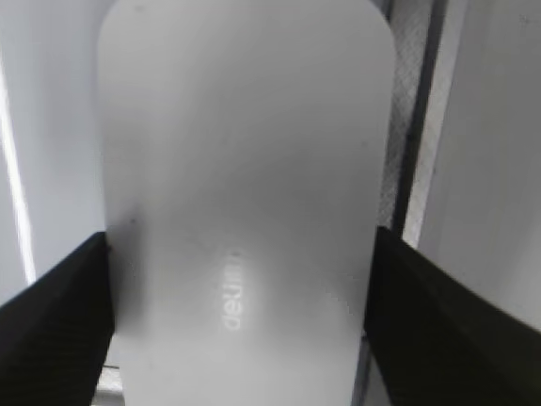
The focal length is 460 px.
Q: What is the distance that the fingertips are from the eraser at x=241, y=189?
A: 3.0 centimeters
